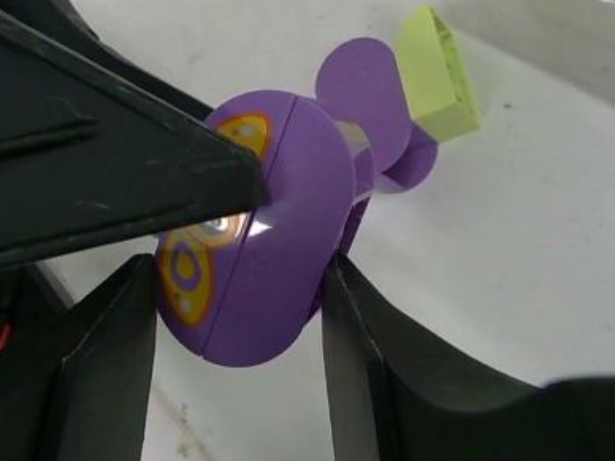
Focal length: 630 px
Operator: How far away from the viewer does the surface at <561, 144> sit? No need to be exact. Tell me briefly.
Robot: 25 centimetres.
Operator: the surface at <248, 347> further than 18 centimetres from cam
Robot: no
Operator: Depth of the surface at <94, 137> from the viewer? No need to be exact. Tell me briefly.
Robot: Maybe 12 centimetres.
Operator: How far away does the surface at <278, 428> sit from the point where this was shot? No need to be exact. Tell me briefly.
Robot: 29 centimetres or so.
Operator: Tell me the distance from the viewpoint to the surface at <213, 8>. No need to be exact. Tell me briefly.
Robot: 36 centimetres from the camera.
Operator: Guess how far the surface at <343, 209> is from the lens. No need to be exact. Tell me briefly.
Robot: 13 centimetres.
